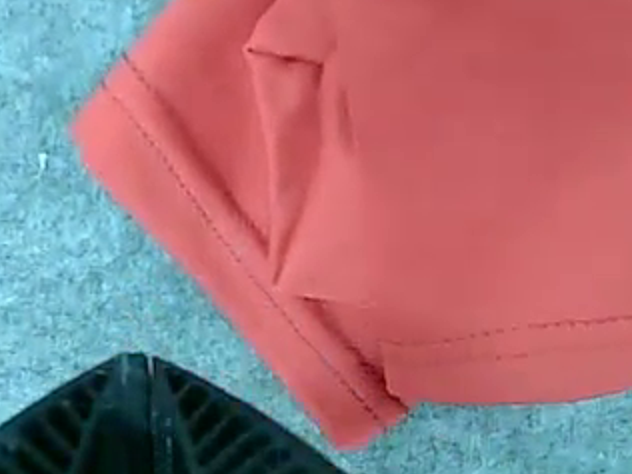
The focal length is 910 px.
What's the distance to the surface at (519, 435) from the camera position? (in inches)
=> 9.2
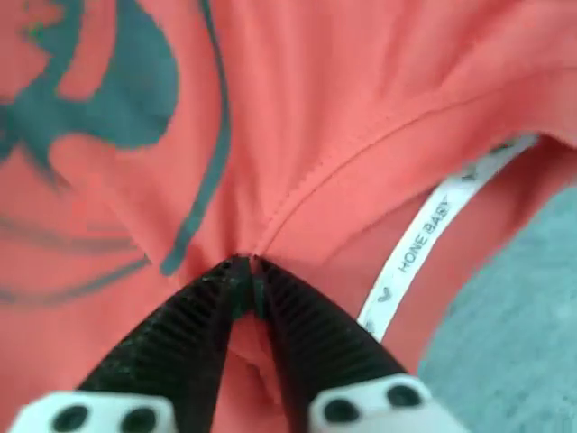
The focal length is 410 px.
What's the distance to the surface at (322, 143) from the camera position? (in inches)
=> 5.2
